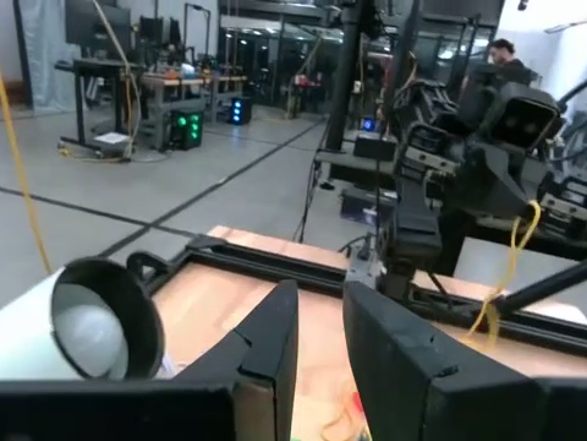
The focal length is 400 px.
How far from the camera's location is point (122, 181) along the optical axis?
140.71 inches

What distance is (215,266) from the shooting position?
2.322 feet

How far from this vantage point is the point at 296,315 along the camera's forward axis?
0.087 meters

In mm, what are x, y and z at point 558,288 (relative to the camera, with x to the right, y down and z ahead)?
(389, 100, 585)

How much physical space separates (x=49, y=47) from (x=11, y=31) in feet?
2.255

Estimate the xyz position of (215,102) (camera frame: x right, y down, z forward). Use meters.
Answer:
(-1.173, -1.777, 5.957)

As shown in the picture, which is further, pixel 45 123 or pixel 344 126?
pixel 45 123

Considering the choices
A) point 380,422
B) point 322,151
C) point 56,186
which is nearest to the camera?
point 380,422

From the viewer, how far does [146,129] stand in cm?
474.2

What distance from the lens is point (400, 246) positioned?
61.5cm

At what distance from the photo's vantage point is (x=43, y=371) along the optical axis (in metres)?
0.252

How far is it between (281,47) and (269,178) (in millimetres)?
2710

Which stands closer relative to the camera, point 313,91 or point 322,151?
point 322,151

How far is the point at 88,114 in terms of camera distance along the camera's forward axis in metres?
4.891

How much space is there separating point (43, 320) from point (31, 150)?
4612 mm

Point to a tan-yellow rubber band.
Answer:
(513, 262)

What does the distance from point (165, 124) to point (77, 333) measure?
485.9cm

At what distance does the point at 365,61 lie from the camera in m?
1.087
